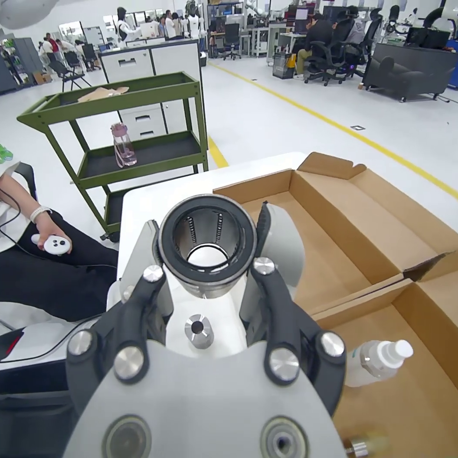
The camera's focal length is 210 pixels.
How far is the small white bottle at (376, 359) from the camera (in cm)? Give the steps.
Real size ≈ 3.9 cm
Endpoints: (372, 341), (382, 380)
Size in pixels = √((382 - 372)² + (380 - 341)²) = 40 px
Distance from the camera = focal length · real size / size in pixels = 210 · 3.9 / 40 = 20.5 cm
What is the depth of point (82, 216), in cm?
153.1
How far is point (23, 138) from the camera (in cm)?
270.6
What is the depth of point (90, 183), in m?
0.965
